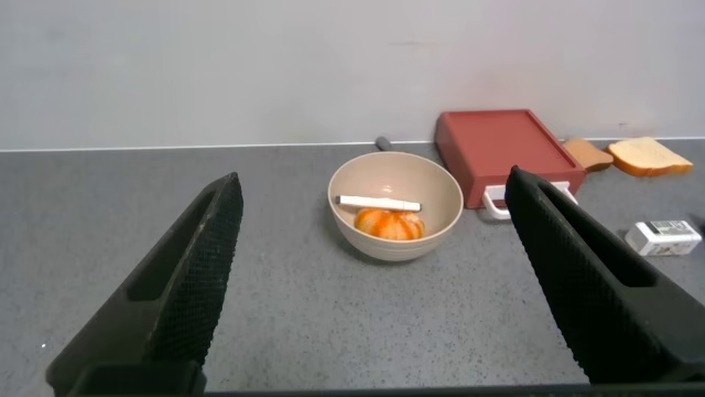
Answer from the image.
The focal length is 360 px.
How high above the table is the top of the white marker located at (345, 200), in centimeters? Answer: 7.2 cm.
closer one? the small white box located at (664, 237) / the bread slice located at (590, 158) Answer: The small white box.
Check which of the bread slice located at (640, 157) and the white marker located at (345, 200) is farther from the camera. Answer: The bread slice.
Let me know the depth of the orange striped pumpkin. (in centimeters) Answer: 54.2 cm.
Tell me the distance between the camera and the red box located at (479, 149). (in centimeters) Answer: 65.1 cm.
